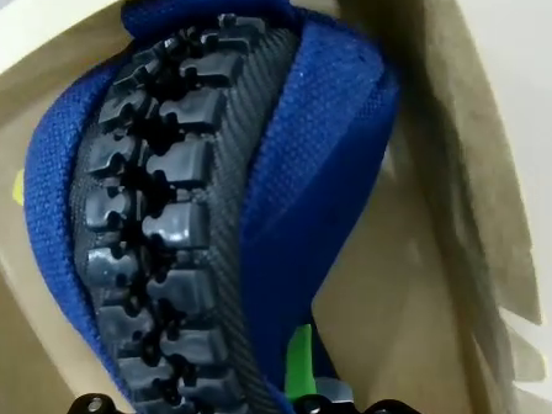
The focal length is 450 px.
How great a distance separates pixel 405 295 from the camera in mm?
176

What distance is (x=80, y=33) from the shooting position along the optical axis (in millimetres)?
79

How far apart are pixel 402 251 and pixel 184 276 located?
4.95 inches

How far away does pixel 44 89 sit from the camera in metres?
0.140

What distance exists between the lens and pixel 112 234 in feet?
0.210

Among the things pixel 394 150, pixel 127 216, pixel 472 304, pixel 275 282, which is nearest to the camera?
pixel 127 216

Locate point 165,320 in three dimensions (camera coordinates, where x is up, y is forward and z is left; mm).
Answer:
(-17, 65, 17)

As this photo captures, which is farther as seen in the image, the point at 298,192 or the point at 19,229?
the point at 19,229

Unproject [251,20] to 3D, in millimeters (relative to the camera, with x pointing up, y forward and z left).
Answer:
(33, 74, 4)

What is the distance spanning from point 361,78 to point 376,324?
0.404 feet

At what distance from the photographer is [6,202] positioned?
0.551 ft

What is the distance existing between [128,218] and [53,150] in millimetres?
23

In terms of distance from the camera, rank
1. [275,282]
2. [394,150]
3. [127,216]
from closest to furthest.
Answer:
[127,216]
[275,282]
[394,150]

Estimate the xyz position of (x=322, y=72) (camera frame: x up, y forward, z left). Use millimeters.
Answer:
(25, 80, -8)

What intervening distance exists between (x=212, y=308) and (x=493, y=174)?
66mm

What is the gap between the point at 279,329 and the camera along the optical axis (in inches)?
3.92

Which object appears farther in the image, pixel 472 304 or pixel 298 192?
pixel 472 304

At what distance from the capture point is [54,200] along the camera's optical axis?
7.1 cm

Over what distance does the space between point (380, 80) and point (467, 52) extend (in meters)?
0.019

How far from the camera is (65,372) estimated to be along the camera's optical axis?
18.7 cm

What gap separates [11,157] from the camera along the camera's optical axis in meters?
0.164

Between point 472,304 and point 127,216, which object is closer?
point 127,216

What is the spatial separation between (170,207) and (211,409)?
3.4 centimetres
